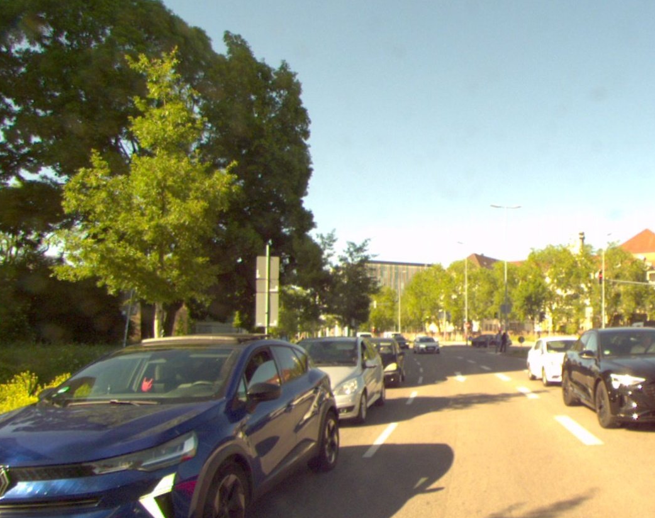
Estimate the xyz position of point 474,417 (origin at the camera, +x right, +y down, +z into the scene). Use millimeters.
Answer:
(2925, 3164, 10948)

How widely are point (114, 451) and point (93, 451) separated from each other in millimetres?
192

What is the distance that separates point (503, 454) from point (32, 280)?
35.1 m

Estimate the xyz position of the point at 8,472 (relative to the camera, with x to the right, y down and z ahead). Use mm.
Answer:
(-1736, 1252, 3774)

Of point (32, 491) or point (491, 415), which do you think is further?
point (491, 415)

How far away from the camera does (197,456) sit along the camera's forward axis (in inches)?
160

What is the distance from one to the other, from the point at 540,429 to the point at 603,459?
249cm

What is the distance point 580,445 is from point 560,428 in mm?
1426

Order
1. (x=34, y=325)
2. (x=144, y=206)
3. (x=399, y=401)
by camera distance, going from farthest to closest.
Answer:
(x=34, y=325) > (x=399, y=401) > (x=144, y=206)

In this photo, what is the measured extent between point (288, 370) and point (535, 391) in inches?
419

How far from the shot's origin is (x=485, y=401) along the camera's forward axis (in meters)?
13.3

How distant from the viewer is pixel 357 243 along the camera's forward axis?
3398cm

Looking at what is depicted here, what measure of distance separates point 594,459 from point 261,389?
4.18m

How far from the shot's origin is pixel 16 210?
3489cm

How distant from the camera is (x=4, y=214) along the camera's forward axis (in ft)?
115

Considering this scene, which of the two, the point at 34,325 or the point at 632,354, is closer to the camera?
the point at 632,354

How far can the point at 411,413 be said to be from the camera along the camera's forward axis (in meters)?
12.0

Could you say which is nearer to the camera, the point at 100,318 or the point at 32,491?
the point at 32,491

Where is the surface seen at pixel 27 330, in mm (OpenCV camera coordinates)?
(-15158, 4151, 36102)

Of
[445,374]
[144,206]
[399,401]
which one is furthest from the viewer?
[445,374]

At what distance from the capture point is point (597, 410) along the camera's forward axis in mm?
8186

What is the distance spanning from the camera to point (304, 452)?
19.2 ft

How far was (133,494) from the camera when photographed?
363 centimetres
